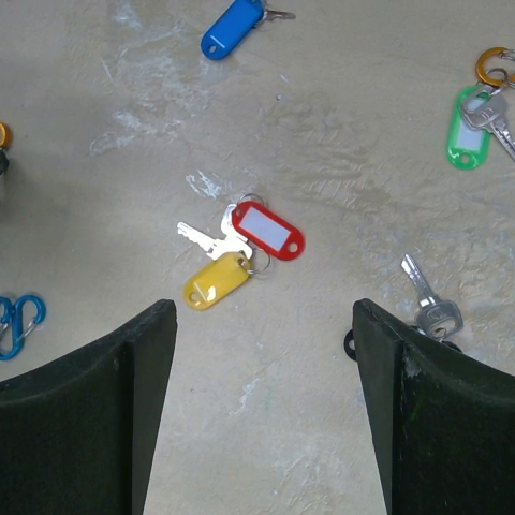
If a plate must go to the left of both the green-tagged key seen at (468, 144) and the red-tagged key seen at (253, 220) in the image, which one must it go beside, the green-tagged key seen at (468, 144) or the red-tagged key seen at (253, 220)? Answer in JSON. -> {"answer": "the red-tagged key"}
In standard image coordinates, is the x value of the green-tagged key seen at (468, 144) greater than half the image width? Answer in JSON. -> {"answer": "yes"}
